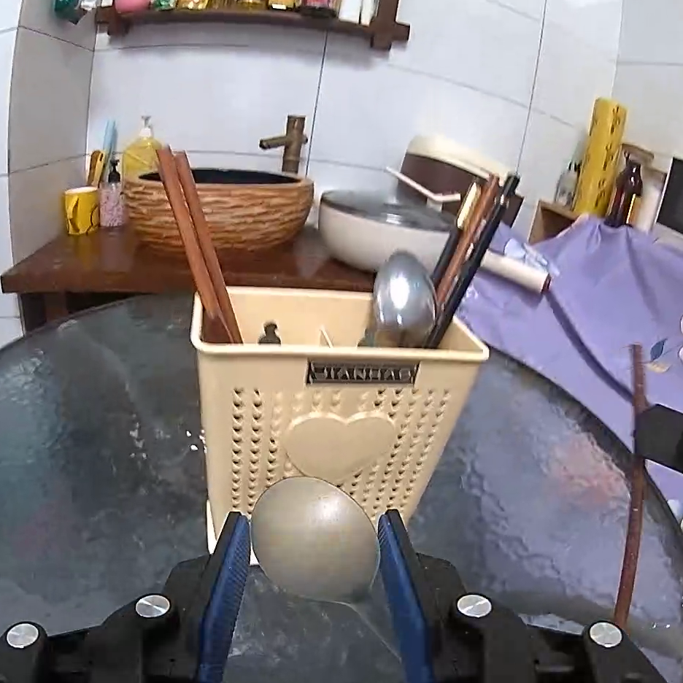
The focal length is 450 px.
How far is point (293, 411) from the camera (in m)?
0.21
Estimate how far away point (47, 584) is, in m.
0.23
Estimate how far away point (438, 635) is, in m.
0.07
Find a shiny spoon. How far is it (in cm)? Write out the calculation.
Pixel: (403, 307)
Edges: (372, 296), (436, 309)
Span in pixels = √((436 − 372)² + (309 − 296)²) = 65 px
True span ≈ 3.7 cm
Depth = focal length × true span ÷ span in pixels = 450 × 3.7 ÷ 65 = 25.6 cm
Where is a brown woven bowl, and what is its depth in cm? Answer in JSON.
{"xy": [219, 209], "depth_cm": 68.0}
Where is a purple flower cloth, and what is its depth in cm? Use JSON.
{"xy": [682, 354], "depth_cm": 60.7}
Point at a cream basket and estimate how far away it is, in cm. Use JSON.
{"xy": [343, 420], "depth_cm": 21.4}
